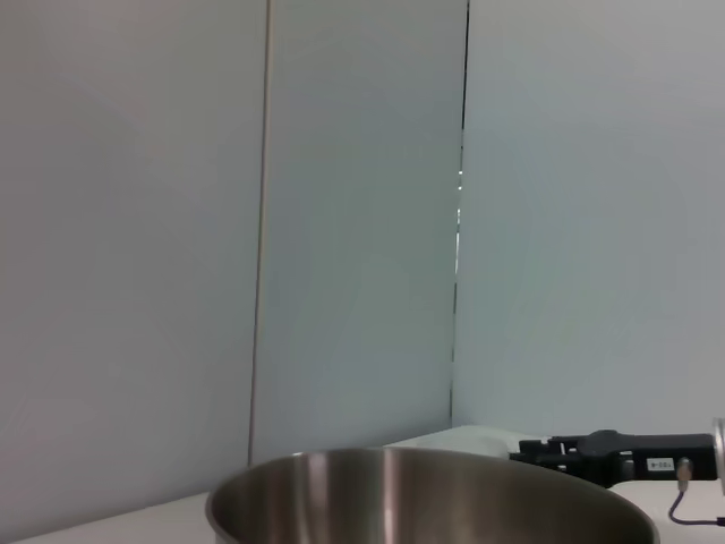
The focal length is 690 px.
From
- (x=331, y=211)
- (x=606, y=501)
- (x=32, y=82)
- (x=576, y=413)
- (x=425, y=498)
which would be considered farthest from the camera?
(x=576, y=413)

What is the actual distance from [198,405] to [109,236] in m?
0.17

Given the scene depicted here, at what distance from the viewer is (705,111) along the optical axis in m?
0.80

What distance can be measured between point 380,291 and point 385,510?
43.4 cm

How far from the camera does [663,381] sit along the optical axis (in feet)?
2.66

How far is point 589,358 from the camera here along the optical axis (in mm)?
865

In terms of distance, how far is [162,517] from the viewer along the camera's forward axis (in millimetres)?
559

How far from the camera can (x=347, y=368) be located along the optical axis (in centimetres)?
79.7

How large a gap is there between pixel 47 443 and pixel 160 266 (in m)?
0.16

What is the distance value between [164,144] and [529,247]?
521 mm

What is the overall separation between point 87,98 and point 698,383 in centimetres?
69.4

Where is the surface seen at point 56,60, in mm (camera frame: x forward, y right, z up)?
(515, -221, 159)

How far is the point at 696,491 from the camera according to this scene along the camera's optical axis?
0.69m

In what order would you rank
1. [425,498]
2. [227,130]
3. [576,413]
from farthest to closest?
[576,413], [227,130], [425,498]

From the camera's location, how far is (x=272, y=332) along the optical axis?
699 mm

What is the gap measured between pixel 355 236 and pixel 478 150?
282mm

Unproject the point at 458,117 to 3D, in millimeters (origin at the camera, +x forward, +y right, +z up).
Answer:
(982, 147, 224)

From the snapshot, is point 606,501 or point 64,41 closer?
point 606,501

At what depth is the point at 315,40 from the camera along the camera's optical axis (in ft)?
2.44

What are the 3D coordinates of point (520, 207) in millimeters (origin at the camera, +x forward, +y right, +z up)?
(935, 224, 91)

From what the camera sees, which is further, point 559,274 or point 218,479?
point 559,274

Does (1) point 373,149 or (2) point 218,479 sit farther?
(1) point 373,149

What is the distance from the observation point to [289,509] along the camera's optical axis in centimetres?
39.9
